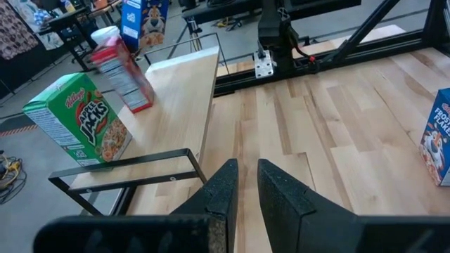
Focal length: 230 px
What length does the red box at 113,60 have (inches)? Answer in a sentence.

The true length of the red box at 113,60, not its pixel size, is 4.9 inches.

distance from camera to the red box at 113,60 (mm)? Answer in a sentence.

In this image, the depth of the red box at 113,60 is roughly 368 millimeters.

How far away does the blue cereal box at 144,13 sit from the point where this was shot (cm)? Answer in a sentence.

The blue cereal box at 144,13 sits 37.9 centimeters from the camera.

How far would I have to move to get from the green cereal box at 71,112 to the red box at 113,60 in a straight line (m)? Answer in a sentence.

The actual distance between the green cereal box at 71,112 and the red box at 113,60 is close to 0.132 meters.

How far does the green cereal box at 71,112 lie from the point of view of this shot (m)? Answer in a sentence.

Measured from the camera, the green cereal box at 71,112 is 0.273 meters away.

